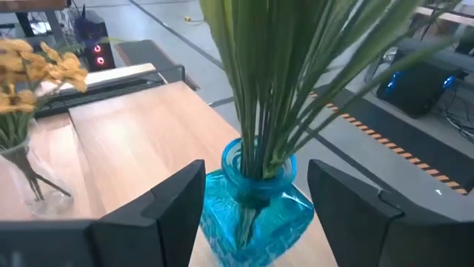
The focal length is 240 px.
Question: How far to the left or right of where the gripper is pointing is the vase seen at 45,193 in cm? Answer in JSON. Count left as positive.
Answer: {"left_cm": 32.2}

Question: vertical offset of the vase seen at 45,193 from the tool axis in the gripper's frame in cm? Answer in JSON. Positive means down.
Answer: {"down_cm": 17.1}

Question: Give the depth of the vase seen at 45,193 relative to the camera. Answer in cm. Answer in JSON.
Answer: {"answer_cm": 38.6}

